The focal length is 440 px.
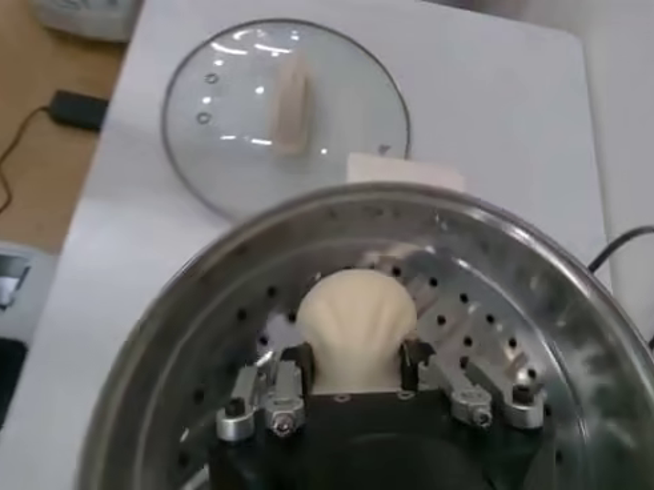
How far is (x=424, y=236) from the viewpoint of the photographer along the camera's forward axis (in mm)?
286

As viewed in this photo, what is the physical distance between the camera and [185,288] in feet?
0.767

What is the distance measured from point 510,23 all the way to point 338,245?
0.533 metres

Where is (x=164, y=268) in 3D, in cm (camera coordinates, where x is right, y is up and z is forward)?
(-15.9, -2.3, 43.5)

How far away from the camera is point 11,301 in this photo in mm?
941

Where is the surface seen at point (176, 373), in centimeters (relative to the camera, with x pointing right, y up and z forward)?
(-8.3, -7.0, 24.3)

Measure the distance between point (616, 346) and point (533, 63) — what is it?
51.0cm

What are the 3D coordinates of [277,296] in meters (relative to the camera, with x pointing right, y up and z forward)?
(-0.032, -0.033, 0.285)

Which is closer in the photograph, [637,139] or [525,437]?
[525,437]

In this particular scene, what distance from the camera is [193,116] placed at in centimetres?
50.1

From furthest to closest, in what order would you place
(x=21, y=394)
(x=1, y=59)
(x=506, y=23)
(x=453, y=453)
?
1. (x=1, y=59)
2. (x=506, y=23)
3. (x=21, y=394)
4. (x=453, y=453)

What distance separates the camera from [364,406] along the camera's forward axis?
156mm

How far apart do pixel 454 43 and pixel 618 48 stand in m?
0.209

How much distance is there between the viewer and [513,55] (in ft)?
1.989

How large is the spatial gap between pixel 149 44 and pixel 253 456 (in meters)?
0.529

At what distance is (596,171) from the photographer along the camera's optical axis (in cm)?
55.3

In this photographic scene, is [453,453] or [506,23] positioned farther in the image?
[506,23]

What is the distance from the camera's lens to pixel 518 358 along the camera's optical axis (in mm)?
274

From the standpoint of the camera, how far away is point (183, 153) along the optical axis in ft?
1.580

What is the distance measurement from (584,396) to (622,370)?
31 mm

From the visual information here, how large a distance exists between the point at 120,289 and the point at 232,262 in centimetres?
22.0

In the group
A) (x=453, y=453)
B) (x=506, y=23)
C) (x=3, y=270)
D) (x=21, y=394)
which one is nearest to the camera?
(x=453, y=453)

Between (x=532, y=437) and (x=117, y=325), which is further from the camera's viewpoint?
(x=117, y=325)
